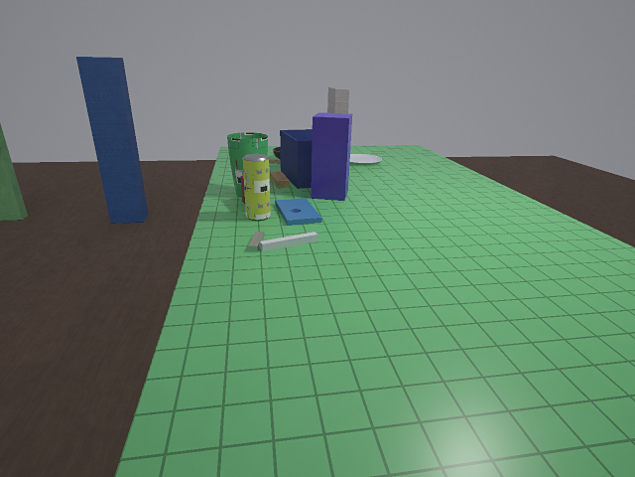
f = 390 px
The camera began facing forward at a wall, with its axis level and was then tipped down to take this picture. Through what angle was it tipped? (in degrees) 24
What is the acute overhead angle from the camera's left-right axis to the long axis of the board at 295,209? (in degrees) 74
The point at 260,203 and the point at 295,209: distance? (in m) 0.090
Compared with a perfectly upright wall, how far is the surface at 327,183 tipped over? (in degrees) 0
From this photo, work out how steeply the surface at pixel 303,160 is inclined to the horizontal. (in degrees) 90
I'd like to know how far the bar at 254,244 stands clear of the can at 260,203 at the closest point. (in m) 0.080
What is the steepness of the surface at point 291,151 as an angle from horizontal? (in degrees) 90
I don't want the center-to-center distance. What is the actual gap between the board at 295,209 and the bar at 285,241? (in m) 0.077
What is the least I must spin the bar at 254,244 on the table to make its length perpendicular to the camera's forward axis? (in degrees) 87
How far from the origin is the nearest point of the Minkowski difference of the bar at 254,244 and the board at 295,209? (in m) 0.073
